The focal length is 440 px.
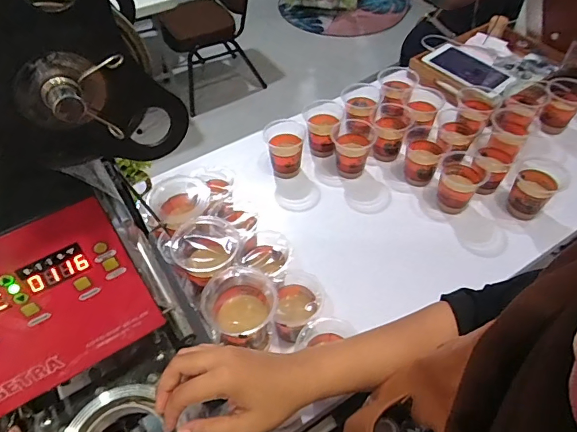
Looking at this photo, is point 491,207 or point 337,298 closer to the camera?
point 337,298

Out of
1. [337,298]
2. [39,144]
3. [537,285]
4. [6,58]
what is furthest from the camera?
[337,298]

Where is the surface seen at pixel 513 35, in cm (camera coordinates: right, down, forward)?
(61.3, -49.1, 118.8)

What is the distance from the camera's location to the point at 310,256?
2.661 ft

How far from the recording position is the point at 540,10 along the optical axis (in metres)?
1.154

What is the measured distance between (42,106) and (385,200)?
0.710m

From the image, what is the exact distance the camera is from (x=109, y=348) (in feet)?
1.434

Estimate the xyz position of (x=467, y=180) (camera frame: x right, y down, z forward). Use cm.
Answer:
(34.5, -6.9, 84.3)

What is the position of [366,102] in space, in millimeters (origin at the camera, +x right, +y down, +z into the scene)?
(172, -251, 966)

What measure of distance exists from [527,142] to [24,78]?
89.6 centimetres

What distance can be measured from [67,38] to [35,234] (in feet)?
0.560

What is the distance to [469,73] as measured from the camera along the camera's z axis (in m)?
1.080

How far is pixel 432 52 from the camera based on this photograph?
1093 millimetres

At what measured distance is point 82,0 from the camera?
239 mm

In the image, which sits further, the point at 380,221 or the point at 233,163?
the point at 233,163

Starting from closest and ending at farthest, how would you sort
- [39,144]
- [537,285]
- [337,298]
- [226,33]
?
[537,285] < [39,144] < [337,298] < [226,33]

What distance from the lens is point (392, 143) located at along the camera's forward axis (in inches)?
35.42

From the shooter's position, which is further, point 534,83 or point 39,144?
point 534,83

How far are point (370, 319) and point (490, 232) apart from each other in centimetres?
29.1

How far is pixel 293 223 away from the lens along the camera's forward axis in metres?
0.865

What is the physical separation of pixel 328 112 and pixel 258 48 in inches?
72.25

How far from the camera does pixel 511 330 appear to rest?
0.676 ft

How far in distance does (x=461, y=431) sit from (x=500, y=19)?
125.3 centimetres
